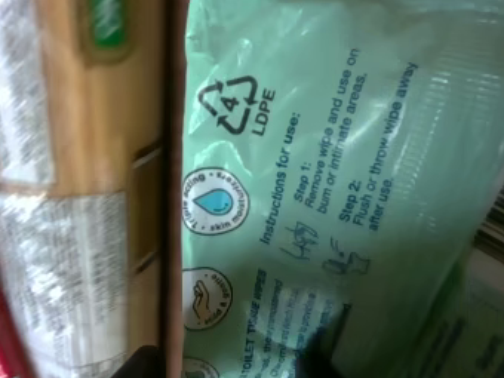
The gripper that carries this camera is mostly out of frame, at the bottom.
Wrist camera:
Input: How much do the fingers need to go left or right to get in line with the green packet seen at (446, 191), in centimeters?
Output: right by 3.4 cm
